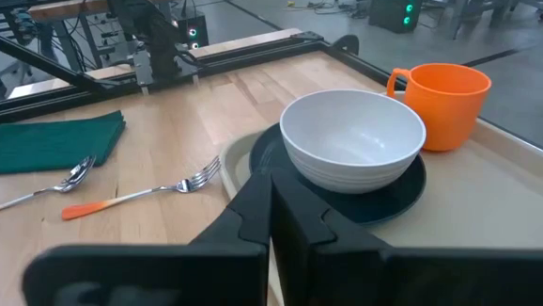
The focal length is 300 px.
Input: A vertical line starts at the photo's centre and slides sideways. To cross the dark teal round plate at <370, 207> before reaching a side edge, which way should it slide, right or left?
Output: Right.
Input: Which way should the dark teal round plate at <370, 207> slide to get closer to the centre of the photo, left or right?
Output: Left.
